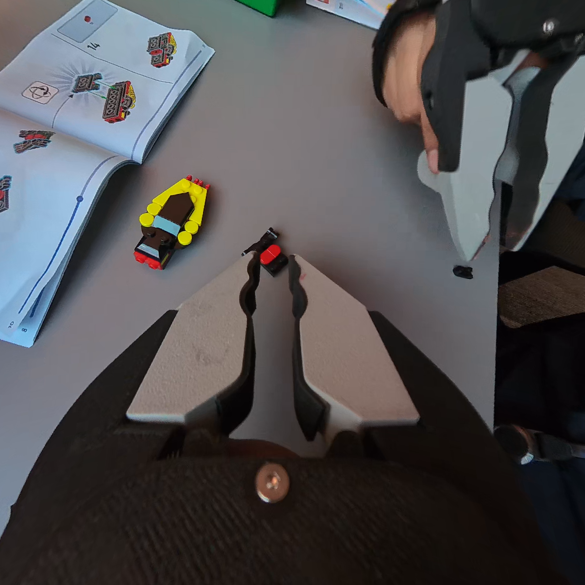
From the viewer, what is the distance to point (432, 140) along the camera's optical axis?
170mm

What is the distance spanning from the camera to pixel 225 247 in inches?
7.20

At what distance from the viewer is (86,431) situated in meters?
0.060

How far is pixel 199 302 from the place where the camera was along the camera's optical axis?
9.7cm

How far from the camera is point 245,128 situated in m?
0.215

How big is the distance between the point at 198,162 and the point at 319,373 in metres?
0.180

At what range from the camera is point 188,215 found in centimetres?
16.6

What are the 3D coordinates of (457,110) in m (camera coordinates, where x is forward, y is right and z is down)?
(0.142, 0.080, -0.089)

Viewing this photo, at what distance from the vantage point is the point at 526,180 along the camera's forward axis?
17.3 centimetres

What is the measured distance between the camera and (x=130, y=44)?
207 mm

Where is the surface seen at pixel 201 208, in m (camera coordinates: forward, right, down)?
(0.172, -0.057, -0.052)

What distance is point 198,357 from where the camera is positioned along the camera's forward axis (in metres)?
0.077

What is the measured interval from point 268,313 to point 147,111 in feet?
0.535

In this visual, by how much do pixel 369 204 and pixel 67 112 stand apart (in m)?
0.218

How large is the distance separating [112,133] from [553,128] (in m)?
0.253

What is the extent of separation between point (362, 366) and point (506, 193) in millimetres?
314

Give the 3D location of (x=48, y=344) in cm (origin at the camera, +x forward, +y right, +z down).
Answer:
(14.0, -12.5, 2.6)

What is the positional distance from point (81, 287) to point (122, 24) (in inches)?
8.61
